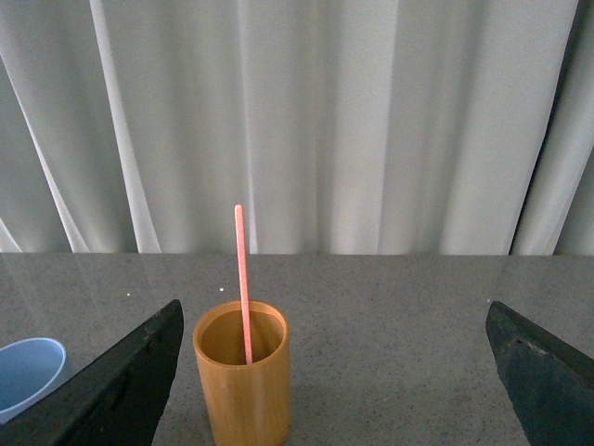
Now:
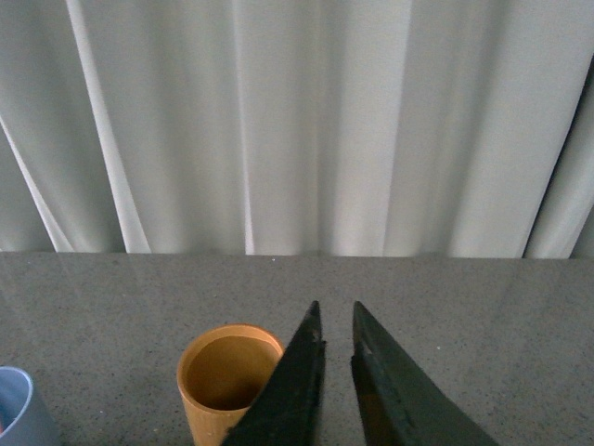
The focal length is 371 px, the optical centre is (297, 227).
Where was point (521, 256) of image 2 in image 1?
[507, 253]
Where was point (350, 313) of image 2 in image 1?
[347, 303]
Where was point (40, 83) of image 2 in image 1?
[65, 95]
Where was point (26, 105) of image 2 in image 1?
[53, 115]
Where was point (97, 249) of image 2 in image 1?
[112, 249]
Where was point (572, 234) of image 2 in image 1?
[553, 231]
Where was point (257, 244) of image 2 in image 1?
[260, 244]
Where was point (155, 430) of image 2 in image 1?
[169, 403]
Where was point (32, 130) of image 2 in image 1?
[56, 138]
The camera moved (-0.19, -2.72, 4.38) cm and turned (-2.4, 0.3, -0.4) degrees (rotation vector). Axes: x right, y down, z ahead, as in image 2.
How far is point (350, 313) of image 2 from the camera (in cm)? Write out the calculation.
Same point in image 1: (347, 303)
Lens distortion: small
With the camera's turn undone = (347, 303) rotated by (2.4, -0.3, 0.4) degrees = (344, 287)
Parallax in y = 287 - 313 = -26 px
Pixels from centre = 287 - 227 = 60 px
Depth = (focal length * move down - pixels from centre * move ahead) / parallax = (371 * (-2.72) - 60 * 4.38) / (-26) = (-1009.12 - 262.8) / (-26) = -1271.92 / (-26) = 48.9 cm
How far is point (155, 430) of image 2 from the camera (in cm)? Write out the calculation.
Same point in image 1: (169, 403)
Lens distortion: small
With the camera's turn undone = (169, 403) rotated by (2.4, -0.3, 0.4) degrees = (168, 384)
Parallax in y = 384 - 430 = -46 px
Pixels from centre = 384 - 227 = 157 px
Depth = (focal length * move down - pixels from centre * move ahead) / parallax = (371 * (-2.72) - 157 * 4.38) / (-46) = (-1009.12 - 687.66) / (-46) = -1696.78 / (-46) = 36.9 cm
